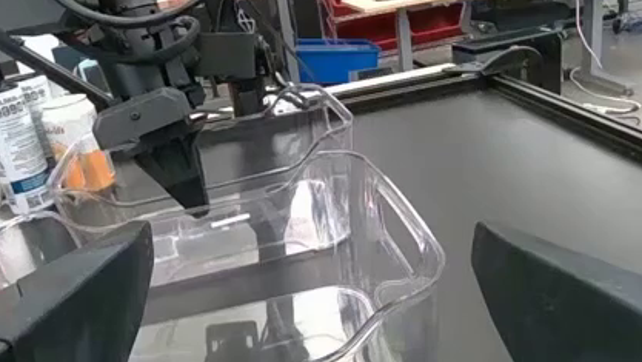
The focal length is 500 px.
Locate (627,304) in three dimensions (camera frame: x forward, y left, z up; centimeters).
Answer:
(7.3, -4.1, -1.7)

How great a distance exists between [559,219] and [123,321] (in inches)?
15.74

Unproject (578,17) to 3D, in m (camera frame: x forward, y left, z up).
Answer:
(2.598, -1.277, 0.822)

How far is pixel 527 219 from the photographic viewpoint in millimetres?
427

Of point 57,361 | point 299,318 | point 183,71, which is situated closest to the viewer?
point 57,361

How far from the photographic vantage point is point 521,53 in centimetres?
73.7

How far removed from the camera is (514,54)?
739 millimetres

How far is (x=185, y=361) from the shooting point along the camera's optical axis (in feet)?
1.080

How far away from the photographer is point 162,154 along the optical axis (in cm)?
32.9

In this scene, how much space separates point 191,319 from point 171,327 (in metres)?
0.015

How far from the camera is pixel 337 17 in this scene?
2450 mm

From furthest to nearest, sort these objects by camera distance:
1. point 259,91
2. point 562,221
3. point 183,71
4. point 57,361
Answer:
1. point 259,91
2. point 562,221
3. point 183,71
4. point 57,361

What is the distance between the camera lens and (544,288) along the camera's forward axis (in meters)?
0.089

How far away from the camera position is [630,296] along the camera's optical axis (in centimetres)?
7.5

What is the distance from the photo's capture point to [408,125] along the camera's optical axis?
2.168 feet

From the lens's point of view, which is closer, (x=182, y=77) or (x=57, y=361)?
(x=57, y=361)

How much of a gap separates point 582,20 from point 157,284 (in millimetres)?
2830

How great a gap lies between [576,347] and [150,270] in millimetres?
79

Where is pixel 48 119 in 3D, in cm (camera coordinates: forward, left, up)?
(55.2, 32.0, 7.2)

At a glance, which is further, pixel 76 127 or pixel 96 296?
pixel 76 127

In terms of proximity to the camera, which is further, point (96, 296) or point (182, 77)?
point (182, 77)

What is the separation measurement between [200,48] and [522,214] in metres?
0.293

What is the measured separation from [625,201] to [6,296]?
464 millimetres
